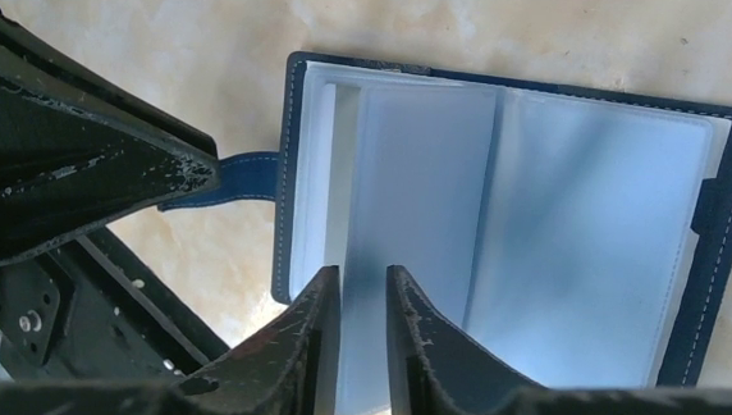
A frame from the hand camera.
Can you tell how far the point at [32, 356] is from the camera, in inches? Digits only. 13.8
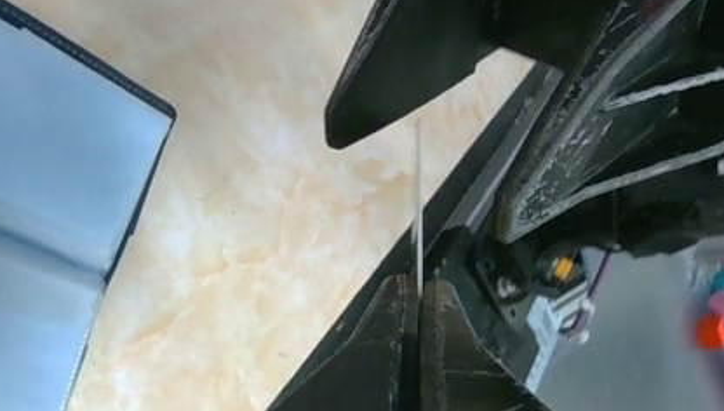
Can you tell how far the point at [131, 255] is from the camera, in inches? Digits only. 11.9
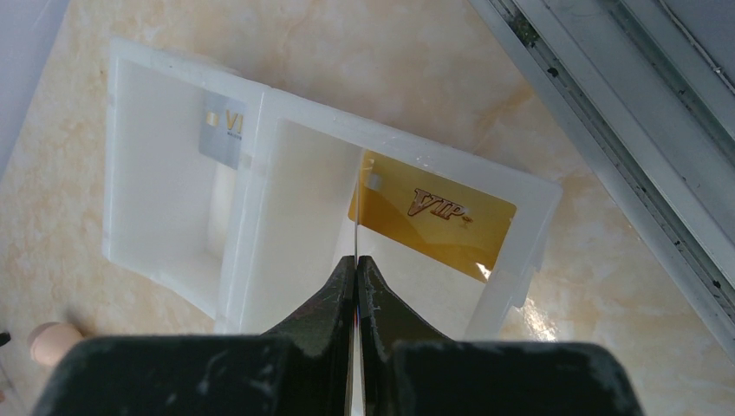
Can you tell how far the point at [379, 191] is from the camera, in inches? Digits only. 8.2
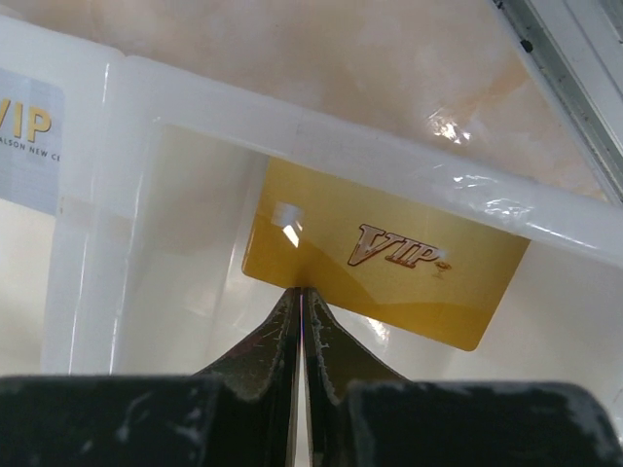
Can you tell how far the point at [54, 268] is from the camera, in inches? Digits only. 3.7
